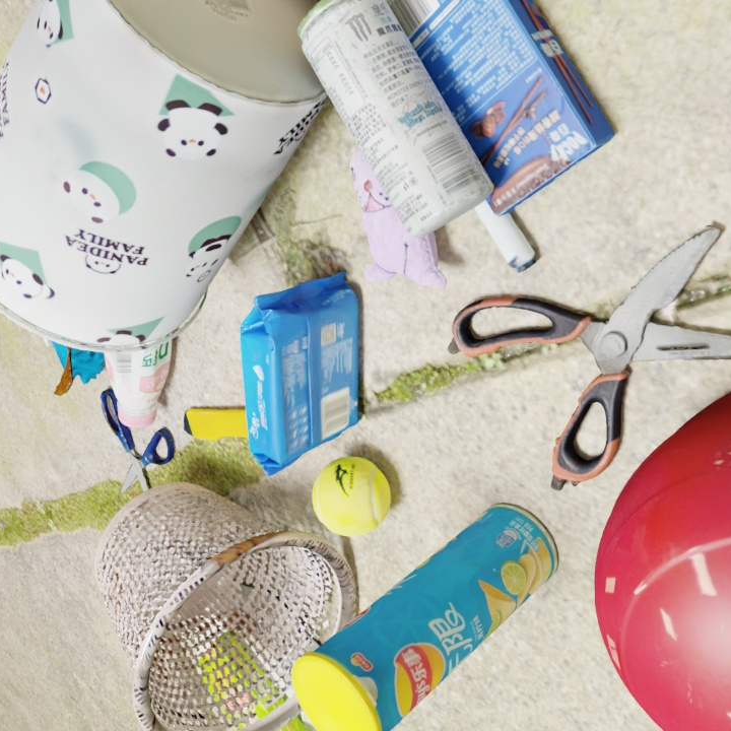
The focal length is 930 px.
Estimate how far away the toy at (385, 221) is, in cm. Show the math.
Opposite edges: (358, 148), (377, 281)
Real size ≈ 9.2 cm
Size in pixels = √((377 - 358)² + (281 - 148)²) = 134 px
Depth = focal length × real size / size in pixels = 930 × 9.2 / 134 = 63.9 cm
